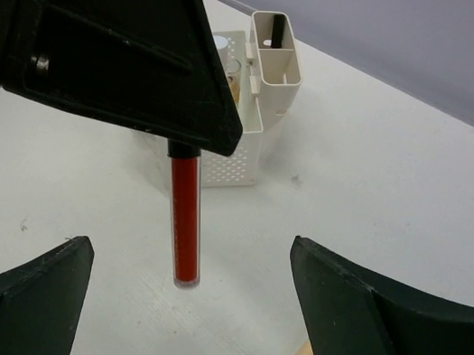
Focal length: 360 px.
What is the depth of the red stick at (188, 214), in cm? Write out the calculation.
Actual span: about 1.2 cm
Edges: (171, 214), (199, 214)
Span in the image = 199 - 171 = 28 px
Depth = focal length * actual span / span in the image = 360 * 1.2 / 28 = 15.4 cm
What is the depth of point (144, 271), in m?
0.407
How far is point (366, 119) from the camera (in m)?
0.523
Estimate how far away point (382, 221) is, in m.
0.426
